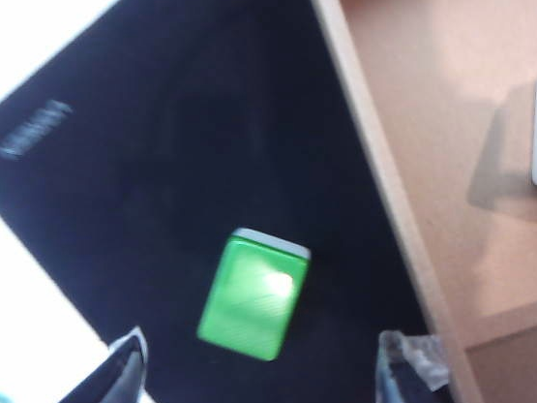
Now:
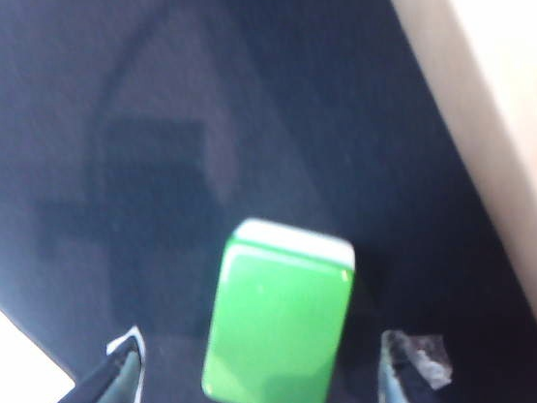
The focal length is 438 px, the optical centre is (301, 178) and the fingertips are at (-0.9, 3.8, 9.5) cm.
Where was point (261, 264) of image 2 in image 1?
[248, 250]
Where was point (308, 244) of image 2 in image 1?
[278, 242]
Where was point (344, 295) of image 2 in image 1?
[301, 275]
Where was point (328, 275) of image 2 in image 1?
[291, 261]
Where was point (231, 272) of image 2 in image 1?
[227, 254]
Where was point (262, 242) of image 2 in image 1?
[250, 239]
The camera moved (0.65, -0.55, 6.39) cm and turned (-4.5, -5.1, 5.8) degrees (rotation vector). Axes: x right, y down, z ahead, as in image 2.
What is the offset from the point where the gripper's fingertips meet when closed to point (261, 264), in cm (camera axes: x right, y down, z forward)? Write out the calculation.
In image 1: (248, 250)
Lens distortion: small
With the camera's turn undone = (248, 250) rotated by (4.5, 5.1, -5.8) degrees = (293, 218)
Parallax in y = 218 − 264 = -46 px
Pixels from centre = 218 − 178 = 40 px
Depth = (focal length × move down − pixels from centre × move ahead) / parallax = (438 × (-0.55) − 40 × 6.39) / (-46) = (-240.9 − 255.6) / (-46) = -496.5 / (-46) = 10.8 cm
Right of the camera = (x − centre x) × depth / focal length = (261 − 301) × 10.8 / 438 = -1.0 cm
Down from the camera = (y − centre y) × depth / focal length = (264 − 178) × 10.8 / 438 = 2.1 cm
Offset = (right, down, depth) − fingertips = (-1.0, 2.1, 10.8) − (-0.9, 3.8, 9.5) = (-0.1, -1.7, 1.3) cm
Is that point where the fingertips would close? no
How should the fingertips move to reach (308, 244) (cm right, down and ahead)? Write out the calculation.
In image 1: (278, 242)
Lens distortion: small
With the camera's turn undone = (278, 242) rotated by (4.5, 5.1, -5.8) degrees = (322, 207)
Parallax in y = 207 − 244 = -37 px
Pixels from centre = 207 − 178 = 29 px
Depth = (focal length × move down − pixels from centre × move ahead) / parallax = (438 × (-0.55) − 29 × 6.39) / (-37) = (-240.9 − 185.31) / (-37) = -426.21 / (-37) = 11.5 cm
Right of the camera = (x − centre x) × depth / focal length = (308 − 301) × 11.5 / 438 = 0.2 cm
Down from the camera = (y − centre y) × depth / focal length = (244 − 178) × 11.5 / 438 = 1.7 cm
Offset = (right, down, depth) − fingertips = (0.2, 1.7, 11.5) − (-0.9, 3.8, 9.5) = (1.1, -2.1, 2.0) cm
Is that point where the fingertips would close? no
